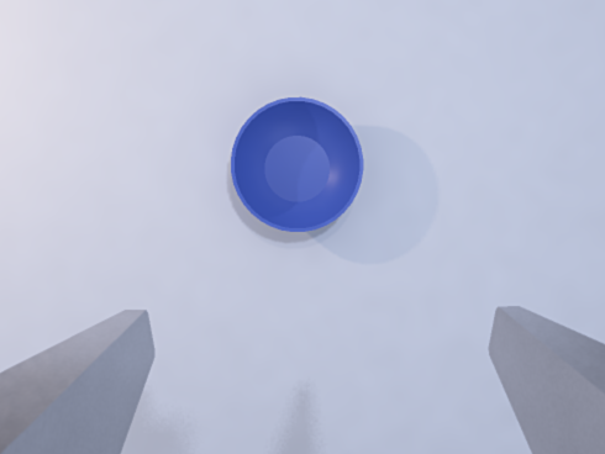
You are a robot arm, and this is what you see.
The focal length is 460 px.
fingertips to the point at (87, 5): Left: 7.5 inches; up: 4.5 inches; forward: 12.7 inches
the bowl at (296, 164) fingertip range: 11.0 inches
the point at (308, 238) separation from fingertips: 10.7 inches
